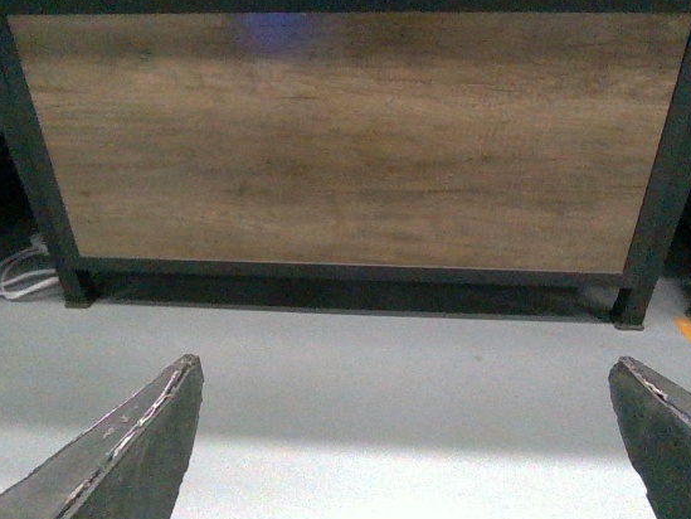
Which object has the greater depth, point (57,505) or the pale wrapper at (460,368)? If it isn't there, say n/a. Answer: n/a
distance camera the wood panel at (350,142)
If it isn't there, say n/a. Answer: roughly 77.7 cm
